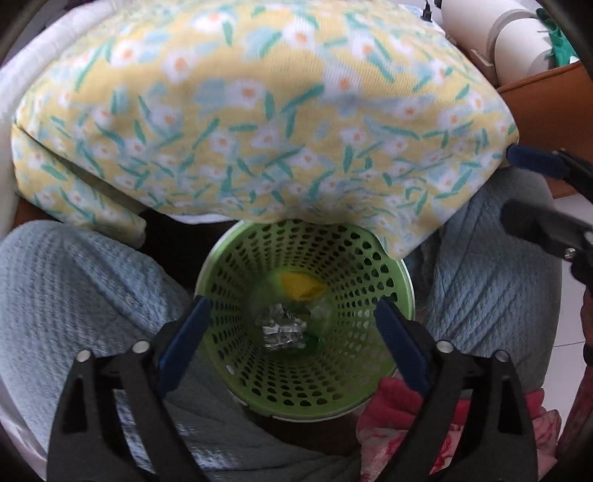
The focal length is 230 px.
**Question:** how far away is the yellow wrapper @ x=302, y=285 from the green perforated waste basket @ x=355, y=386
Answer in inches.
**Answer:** 10.1 inches

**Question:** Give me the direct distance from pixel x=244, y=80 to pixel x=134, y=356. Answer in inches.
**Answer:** 5.0 inches

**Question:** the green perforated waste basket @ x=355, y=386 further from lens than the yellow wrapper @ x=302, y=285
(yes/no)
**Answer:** no

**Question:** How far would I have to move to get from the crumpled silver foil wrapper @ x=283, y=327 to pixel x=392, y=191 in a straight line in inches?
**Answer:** 14.5 inches

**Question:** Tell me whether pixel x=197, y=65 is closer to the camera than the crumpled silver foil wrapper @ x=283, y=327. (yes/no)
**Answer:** yes

